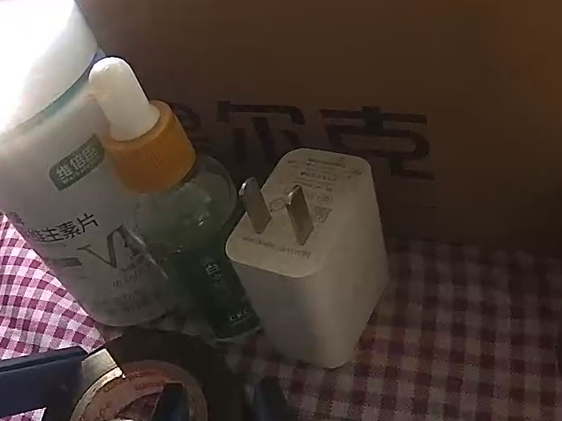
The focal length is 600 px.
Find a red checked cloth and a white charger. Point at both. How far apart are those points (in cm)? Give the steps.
Red checked cloth: pixel (459, 342), depth ≈ 15.6 cm
White charger: pixel (307, 251), depth ≈ 13.8 cm
Gap across the image ≈ 5.2 cm
Depth gap = 15.6 − 13.8 = 1.8 cm
Straight-line distance = √(gap across the image² + depth gap²) = √(5.2² + 1.8²) = 5.5 cm
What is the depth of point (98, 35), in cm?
16.1
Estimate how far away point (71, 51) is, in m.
0.137
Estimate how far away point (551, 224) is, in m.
0.150
